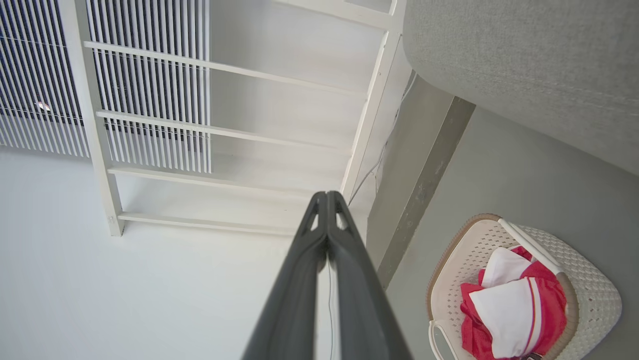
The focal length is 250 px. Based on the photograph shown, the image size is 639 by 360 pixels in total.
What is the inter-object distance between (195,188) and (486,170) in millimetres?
1032

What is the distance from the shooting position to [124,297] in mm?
857

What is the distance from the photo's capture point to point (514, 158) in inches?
20.54

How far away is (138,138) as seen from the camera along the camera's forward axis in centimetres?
83.7

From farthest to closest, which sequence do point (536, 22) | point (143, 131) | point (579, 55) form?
1. point (143, 131)
2. point (536, 22)
3. point (579, 55)

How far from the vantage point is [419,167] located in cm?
76.1

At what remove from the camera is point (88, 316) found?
2.665 feet

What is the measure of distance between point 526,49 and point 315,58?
85.9 cm

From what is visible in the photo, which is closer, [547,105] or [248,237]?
[547,105]

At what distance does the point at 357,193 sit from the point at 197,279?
29.53 inches

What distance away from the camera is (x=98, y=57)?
0.68 metres

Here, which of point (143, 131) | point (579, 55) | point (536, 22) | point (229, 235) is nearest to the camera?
point (579, 55)

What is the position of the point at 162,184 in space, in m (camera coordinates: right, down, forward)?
(-0.661, 0.033, 0.997)

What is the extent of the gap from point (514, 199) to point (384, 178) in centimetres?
53.7

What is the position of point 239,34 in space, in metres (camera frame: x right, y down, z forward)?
(-0.299, -0.520, 0.880)

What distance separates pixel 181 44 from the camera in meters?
0.70

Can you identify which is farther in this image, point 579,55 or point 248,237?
point 248,237

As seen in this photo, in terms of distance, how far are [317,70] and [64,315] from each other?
1.29 m

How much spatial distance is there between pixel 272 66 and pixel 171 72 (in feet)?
1.17

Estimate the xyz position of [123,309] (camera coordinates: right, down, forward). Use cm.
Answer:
(-72.0, 48.1, 84.3)

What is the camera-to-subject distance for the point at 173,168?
0.94 meters

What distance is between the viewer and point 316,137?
108.5 cm
